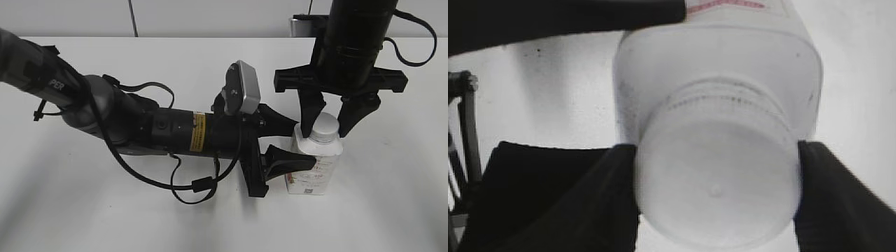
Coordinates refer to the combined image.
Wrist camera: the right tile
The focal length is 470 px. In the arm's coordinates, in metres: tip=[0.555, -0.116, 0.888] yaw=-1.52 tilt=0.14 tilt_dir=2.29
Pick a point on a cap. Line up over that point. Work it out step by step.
Cap: pixel (716, 187)
Going straight down, the gripper lands at: (718, 177)
Error right in the image ≈ 0.001 m
Error up in the image ≈ 0.011 m, ignoring height (the point only appears below the landing spot because of the viewpoint)
Image right, in the arm's axes = (cos(yaw), sin(yaw)) = (cos(-1.52), sin(-1.52)) = (0.051, -0.999)
Image up, in the arm's axes = (-sin(yaw), cos(yaw)) = (0.999, 0.051)
Move = error right × image right + error up × image up = 0.001 × (0.051, -0.999) + 0.011 × (0.999, 0.051) = (0.011, 0.000) m
New position = tip + move = (0.555, -0.116) + (0.011, 0.000) = (0.566, -0.116) m
Distance to move = √(0.011² + 0.000²) = 0.011 m
Lined up already (within 0.02 m)? 0.011 < 0.02, so yes
